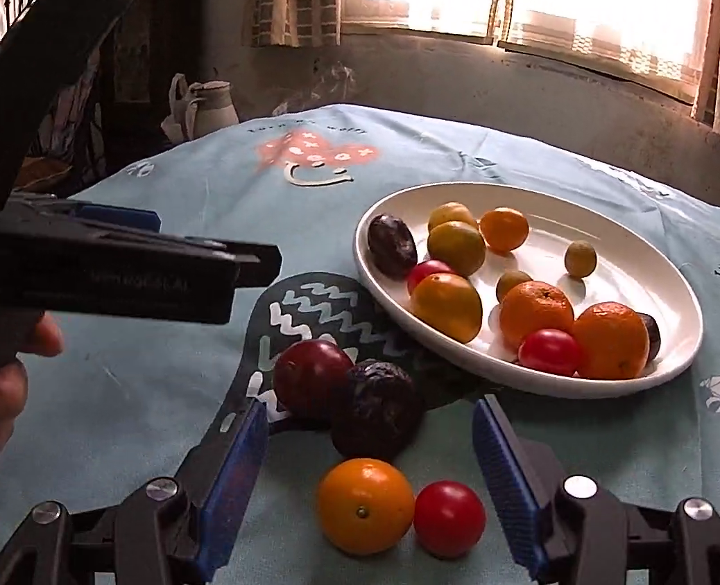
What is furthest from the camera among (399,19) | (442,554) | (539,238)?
(399,19)

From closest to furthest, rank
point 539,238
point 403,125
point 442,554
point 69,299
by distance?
point 69,299 < point 442,554 < point 539,238 < point 403,125

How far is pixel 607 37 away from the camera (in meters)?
0.778

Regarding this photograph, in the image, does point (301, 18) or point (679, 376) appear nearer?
point (679, 376)

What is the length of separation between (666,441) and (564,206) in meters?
0.247

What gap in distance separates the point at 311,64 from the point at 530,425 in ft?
4.335

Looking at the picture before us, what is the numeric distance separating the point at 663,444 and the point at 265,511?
195 millimetres

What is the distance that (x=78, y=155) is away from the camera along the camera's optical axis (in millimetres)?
1543

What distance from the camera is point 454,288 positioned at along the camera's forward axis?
0.216 meters

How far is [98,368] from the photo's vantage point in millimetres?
212

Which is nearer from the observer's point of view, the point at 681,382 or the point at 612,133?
the point at 681,382

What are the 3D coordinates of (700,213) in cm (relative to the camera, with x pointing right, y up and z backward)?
(45.4, 10.8, -42.9)

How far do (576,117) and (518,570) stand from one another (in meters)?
1.082

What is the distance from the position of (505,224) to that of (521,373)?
15.8 cm

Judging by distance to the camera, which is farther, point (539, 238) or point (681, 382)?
point (539, 238)

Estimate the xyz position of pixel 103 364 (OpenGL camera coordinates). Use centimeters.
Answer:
(-15.0, -4.1, -21.5)

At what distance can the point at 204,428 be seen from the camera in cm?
19.1

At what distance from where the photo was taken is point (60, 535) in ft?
0.184

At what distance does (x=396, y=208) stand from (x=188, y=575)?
30.2 cm

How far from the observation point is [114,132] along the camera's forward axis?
62.13 inches

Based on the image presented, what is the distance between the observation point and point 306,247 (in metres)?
0.324

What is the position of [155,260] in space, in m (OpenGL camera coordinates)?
(-0.053, 0.008, -0.101)

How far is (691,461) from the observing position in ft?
0.506
